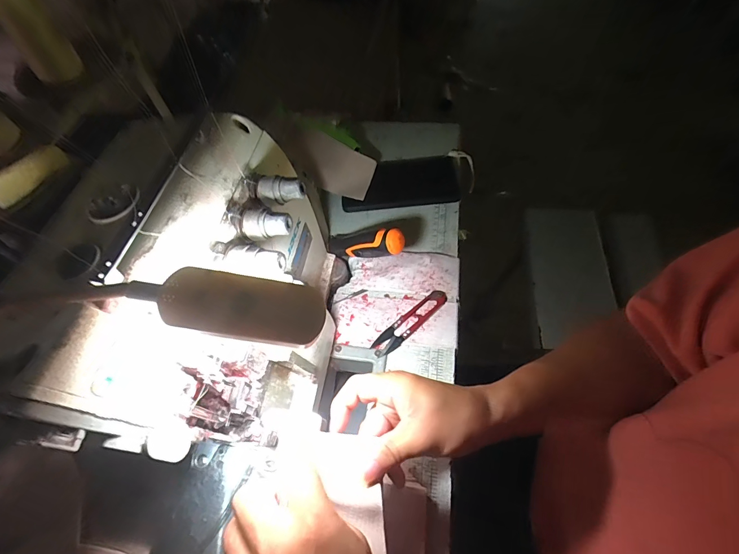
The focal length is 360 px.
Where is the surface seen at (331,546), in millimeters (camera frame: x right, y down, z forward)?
(-19, 135, 178)

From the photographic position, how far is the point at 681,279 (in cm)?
27.2

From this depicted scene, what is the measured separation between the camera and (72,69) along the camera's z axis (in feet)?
1.405

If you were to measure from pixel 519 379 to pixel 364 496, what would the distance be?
142mm

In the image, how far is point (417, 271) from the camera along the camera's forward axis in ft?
1.406

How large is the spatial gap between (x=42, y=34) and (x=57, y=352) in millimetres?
441

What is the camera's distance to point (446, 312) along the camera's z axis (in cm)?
41.2

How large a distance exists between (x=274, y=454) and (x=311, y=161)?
35.9cm

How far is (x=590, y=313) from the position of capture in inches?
26.05

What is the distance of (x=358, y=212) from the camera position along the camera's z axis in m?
0.496

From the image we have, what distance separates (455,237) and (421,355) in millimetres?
168

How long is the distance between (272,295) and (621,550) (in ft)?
1.090

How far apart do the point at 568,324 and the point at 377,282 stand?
1.365ft

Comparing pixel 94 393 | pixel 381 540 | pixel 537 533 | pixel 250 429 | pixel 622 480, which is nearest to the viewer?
pixel 94 393

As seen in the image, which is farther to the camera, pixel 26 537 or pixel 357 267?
pixel 357 267

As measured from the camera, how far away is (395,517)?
29.3 centimetres

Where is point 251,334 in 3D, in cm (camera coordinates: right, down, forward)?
(-5.7, 2.8, 17.3)

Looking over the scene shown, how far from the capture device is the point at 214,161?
0.243 m

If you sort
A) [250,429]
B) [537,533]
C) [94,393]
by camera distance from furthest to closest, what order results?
[537,533] → [250,429] → [94,393]

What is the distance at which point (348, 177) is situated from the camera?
486 mm

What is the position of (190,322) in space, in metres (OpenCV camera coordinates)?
(-0.083, 0.021, 0.166)

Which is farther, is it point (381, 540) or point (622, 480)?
point (622, 480)
